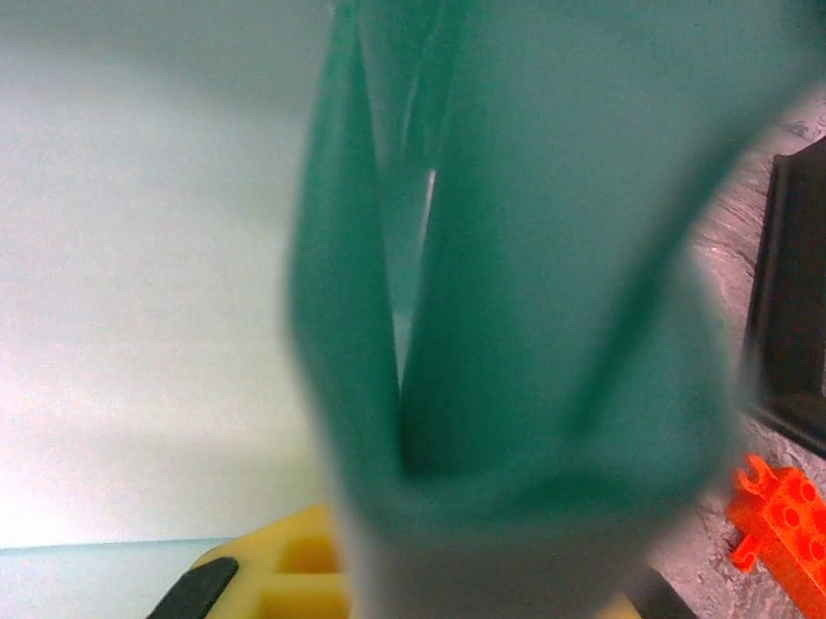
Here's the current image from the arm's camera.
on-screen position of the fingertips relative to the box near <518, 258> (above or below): below
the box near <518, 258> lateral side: right
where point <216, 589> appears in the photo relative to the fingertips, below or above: below
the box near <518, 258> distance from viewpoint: 22 cm
